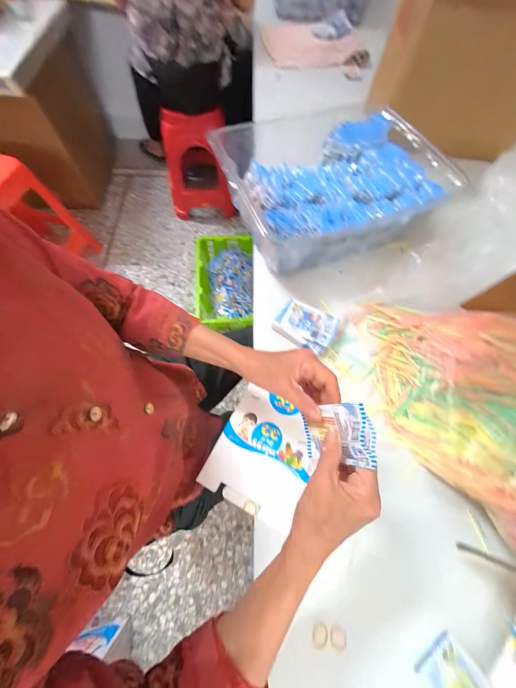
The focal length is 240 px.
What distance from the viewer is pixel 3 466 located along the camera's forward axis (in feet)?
0.53

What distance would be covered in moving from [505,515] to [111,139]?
219.9 centimetres

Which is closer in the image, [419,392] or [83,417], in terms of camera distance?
[83,417]

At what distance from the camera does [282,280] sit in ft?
1.78

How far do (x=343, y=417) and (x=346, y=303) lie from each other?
0.33m

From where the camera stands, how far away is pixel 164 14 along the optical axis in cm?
72.1

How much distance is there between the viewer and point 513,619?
1.043 feet

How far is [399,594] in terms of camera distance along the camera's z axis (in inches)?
13.49

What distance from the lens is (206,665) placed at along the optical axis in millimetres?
208

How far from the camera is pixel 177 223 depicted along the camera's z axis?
1.38 meters

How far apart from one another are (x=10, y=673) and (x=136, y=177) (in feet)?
6.06

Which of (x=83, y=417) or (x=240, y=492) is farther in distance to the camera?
(x=240, y=492)

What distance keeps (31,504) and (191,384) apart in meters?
0.37

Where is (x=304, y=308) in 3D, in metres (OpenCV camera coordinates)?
(0.092, -0.070, 0.479)

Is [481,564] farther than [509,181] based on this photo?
No

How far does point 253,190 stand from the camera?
0.50 meters

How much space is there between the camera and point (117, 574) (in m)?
0.20

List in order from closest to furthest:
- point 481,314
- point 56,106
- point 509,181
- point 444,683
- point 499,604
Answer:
point 444,683
point 499,604
point 481,314
point 509,181
point 56,106

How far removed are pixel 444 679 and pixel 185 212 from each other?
1.69 metres

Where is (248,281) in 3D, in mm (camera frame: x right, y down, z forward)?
(-43, -296, 1156)

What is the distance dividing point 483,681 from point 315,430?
1.168 ft

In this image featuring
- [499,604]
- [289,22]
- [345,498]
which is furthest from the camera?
[289,22]

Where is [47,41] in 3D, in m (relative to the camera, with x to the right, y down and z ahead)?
(-0.972, -1.400, 1.117)
